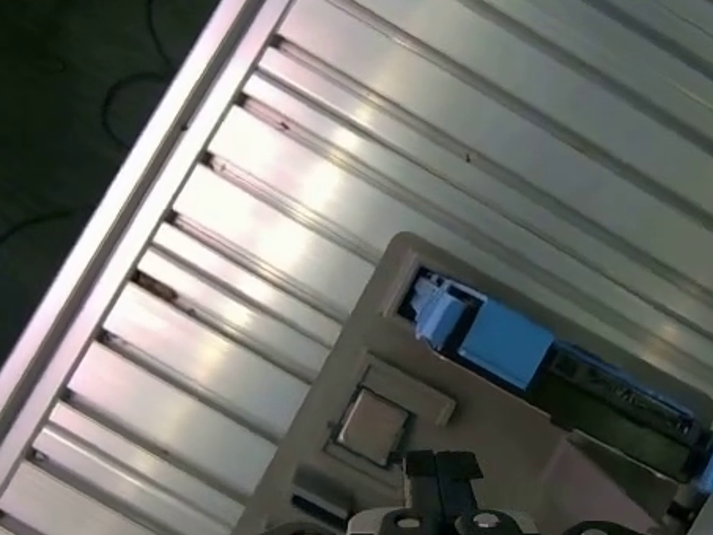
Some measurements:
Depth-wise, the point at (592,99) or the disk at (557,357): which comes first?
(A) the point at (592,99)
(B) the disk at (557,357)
(B)
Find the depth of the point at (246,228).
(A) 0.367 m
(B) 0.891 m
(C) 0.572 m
(A)
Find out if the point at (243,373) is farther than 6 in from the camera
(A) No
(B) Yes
(B)
